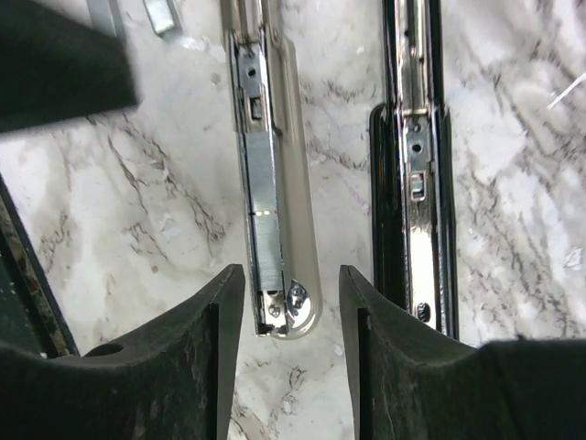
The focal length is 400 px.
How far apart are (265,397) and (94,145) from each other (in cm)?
17.2

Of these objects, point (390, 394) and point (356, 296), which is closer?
point (390, 394)

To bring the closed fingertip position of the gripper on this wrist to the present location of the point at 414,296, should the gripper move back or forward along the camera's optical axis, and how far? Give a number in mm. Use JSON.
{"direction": "forward", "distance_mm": 22}

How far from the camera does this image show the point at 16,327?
9.96 inches

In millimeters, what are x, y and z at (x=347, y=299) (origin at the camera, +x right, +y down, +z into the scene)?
(18, 25, 127)

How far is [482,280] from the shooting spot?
0.19 metres

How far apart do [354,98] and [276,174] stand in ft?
0.19

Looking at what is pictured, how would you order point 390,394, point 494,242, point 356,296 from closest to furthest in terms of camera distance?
point 390,394, point 356,296, point 494,242

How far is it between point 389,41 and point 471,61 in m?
0.05

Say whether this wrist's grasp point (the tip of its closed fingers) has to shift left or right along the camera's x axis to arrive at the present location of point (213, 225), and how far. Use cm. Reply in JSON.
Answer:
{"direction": "left", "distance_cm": 4.3}

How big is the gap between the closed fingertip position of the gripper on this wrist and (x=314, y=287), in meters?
0.06

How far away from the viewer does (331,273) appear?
0.21m

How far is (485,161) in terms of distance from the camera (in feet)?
0.61

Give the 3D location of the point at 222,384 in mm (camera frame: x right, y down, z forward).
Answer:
(-20, 45, 110)

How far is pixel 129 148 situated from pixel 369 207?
0.14 metres

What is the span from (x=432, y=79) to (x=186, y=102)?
4.94 inches

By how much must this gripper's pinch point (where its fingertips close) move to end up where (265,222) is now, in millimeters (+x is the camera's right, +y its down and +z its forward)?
(-12, -19, 32)

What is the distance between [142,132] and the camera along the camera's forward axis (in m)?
0.22

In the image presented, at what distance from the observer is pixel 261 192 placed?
0.18 metres

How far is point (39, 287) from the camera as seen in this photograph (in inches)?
9.77

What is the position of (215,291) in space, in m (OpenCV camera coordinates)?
(-0.022, 0.020, 0.112)

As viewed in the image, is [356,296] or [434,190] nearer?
[356,296]

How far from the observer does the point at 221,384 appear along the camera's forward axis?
0.354 feet

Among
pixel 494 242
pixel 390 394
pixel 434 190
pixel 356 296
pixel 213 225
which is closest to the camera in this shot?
pixel 390 394

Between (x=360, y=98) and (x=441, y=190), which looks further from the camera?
(x=360, y=98)

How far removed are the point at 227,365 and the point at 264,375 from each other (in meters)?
0.11

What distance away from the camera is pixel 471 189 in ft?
0.62
